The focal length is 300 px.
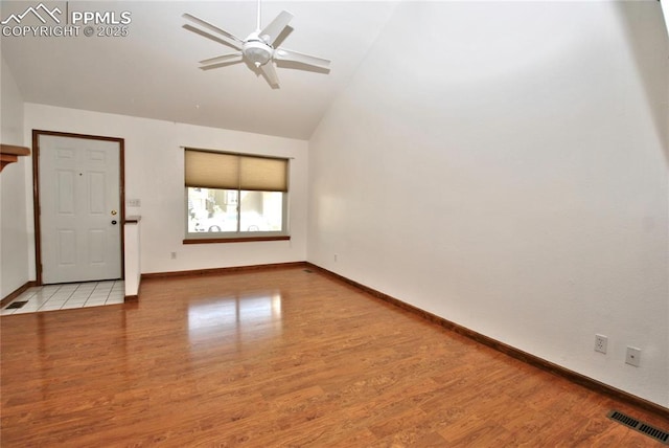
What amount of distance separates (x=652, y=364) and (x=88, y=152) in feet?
21.8

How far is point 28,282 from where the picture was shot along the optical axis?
4289 millimetres

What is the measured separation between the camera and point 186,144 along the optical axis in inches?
203

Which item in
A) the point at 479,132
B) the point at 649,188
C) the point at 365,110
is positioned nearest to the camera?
the point at 649,188

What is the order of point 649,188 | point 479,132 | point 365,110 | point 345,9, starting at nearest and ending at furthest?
1. point 649,188
2. point 479,132
3. point 345,9
4. point 365,110

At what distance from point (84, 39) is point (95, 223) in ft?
8.47

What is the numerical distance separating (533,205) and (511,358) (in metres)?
1.33

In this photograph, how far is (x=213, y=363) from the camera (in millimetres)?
2434

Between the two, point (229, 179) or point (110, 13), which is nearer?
point (110, 13)

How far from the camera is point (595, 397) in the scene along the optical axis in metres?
2.11

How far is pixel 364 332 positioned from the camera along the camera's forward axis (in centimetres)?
309

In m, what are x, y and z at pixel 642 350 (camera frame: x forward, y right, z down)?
(1.97, 2.00, 0.82)

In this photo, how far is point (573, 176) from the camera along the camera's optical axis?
2271 millimetres

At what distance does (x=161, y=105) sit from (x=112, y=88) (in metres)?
0.62

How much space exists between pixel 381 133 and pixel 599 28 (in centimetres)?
241

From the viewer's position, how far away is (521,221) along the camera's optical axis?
8.55 feet

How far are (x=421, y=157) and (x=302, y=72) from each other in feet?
7.19

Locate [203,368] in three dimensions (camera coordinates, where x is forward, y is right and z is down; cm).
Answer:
(235, -102, 112)

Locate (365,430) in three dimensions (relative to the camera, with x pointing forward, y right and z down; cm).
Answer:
(174, 18, 118)

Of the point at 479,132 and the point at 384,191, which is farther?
the point at 384,191

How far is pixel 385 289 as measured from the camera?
13.6 ft

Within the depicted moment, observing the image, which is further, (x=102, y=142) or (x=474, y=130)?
(x=102, y=142)

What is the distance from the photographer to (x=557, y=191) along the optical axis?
2365 millimetres
